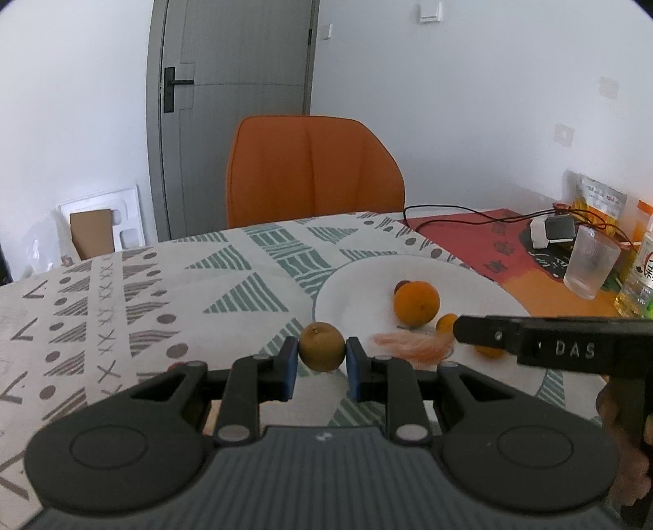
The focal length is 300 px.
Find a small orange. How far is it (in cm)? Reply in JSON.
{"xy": [416, 306], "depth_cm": 25.2}
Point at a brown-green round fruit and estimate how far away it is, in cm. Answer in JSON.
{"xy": [320, 341], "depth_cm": 14.3}
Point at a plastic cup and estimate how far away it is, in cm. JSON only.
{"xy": [581, 278], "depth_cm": 35.7}
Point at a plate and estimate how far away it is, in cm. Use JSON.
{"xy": [354, 301], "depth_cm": 26.9}
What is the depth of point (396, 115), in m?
1.04
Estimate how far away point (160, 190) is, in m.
1.35
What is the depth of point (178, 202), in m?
1.43
